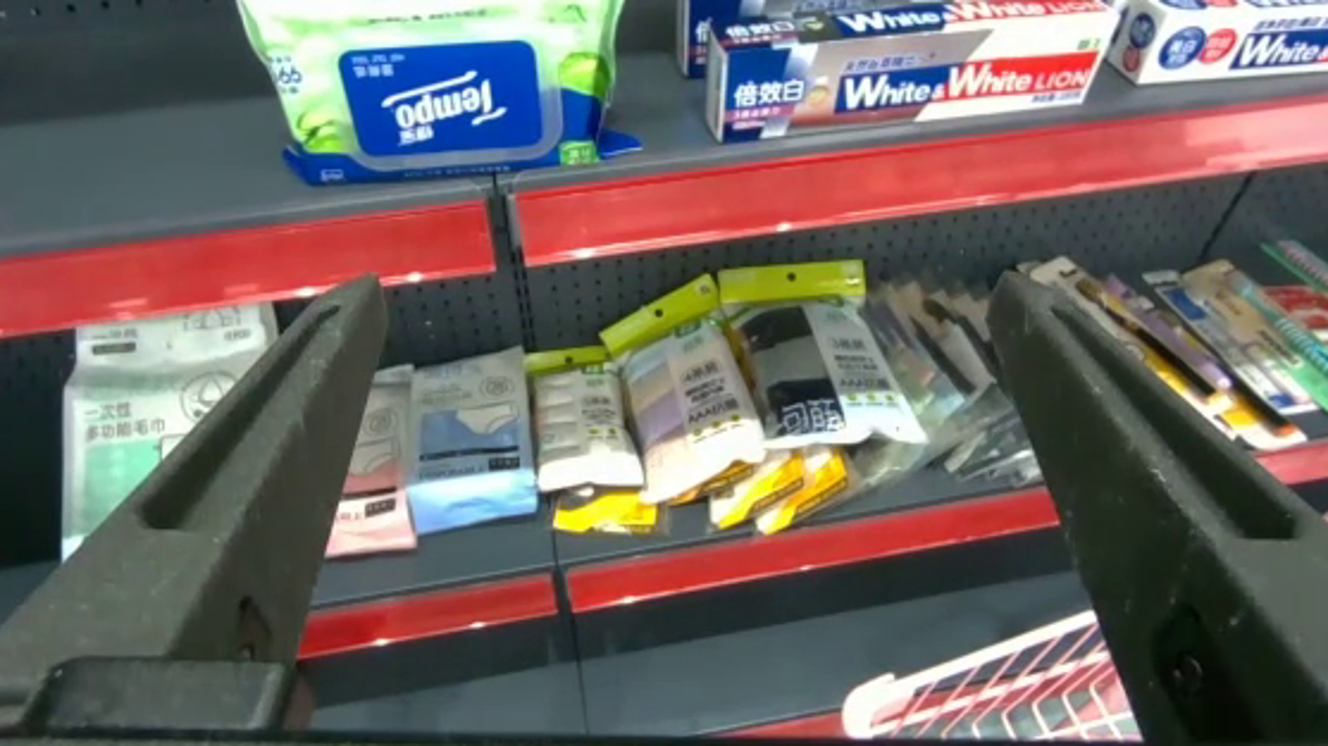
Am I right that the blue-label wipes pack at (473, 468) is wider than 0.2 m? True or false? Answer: false
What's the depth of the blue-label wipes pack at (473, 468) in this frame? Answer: 0.751 m
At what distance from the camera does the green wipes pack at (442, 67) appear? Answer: 0.390 m
